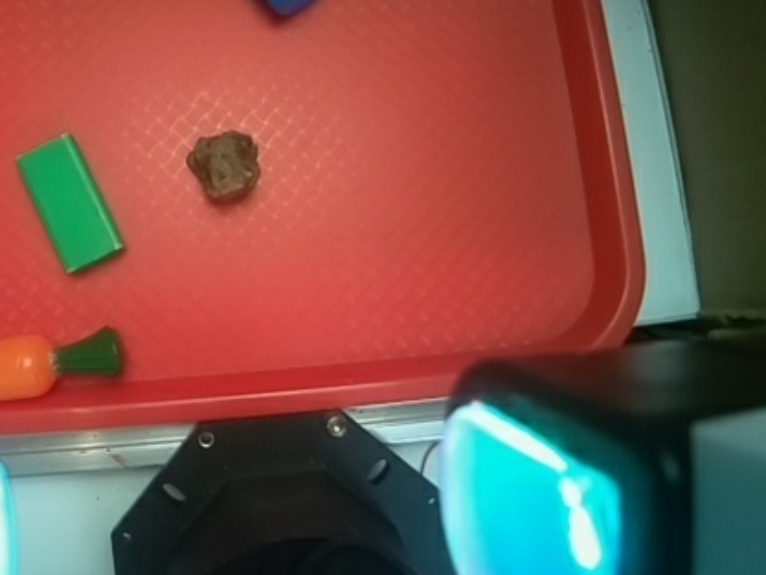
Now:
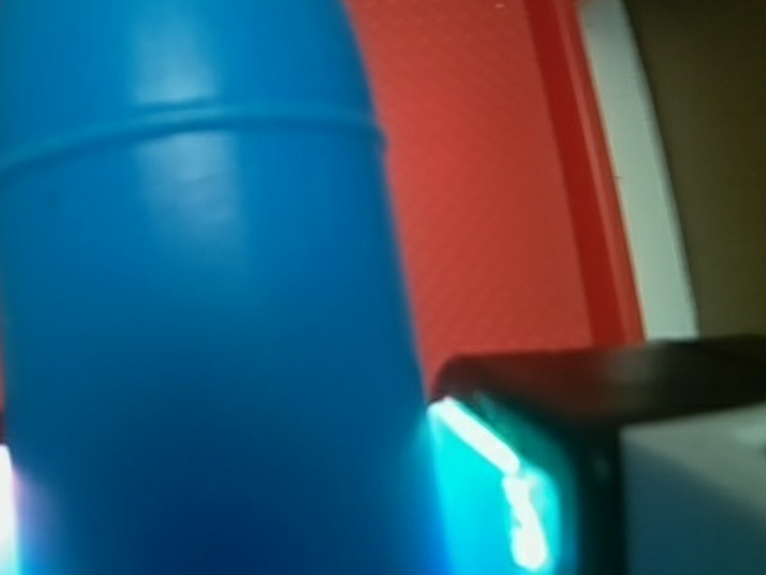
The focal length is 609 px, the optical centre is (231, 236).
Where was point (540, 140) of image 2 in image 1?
[549, 62]
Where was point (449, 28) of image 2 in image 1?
out of view
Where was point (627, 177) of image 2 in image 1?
[629, 104]
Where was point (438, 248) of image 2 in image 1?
[448, 158]
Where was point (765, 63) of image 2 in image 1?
out of view
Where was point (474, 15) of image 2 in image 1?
out of view
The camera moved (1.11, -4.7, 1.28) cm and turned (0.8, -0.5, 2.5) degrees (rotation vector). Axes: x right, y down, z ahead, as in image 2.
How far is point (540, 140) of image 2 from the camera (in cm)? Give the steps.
In image 1: (549, 62)
Lens distortion: too large to triangulate
Depth ≈ 30.4 cm
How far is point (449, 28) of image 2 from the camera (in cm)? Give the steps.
In image 1: out of view, so can't triangulate
Depth ≈ 30.9 cm
